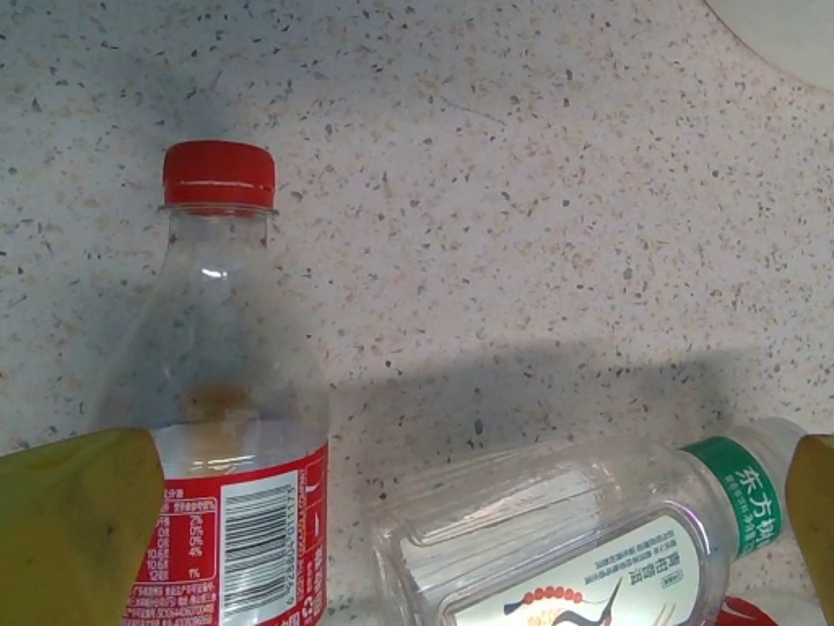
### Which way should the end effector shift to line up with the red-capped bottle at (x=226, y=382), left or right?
left

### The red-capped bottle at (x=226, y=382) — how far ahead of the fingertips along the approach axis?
approx. 6.1 centimeters

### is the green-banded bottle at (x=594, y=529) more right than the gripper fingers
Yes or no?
yes

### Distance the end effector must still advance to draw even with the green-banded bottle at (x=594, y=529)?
approx. 5.7 centimeters

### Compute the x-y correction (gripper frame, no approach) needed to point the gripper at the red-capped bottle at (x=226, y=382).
left by 6.4 centimeters, then down by 3.6 centimeters

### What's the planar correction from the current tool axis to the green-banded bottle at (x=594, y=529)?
right by 3.6 centimeters, then down by 8.6 centimeters

